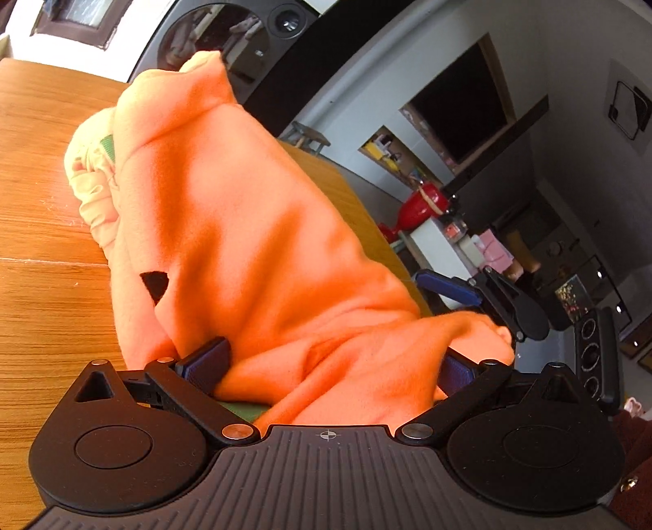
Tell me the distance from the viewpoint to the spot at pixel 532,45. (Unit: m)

That's 1.824 m.

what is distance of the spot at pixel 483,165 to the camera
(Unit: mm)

Estimated at 3201 mm.

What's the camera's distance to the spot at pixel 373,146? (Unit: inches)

97.9 in from the camera.

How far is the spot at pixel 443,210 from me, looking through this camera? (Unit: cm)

About 183.3 cm.

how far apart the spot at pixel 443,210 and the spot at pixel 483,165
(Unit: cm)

Approximately 199.2 cm.

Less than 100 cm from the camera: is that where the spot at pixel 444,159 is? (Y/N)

N.

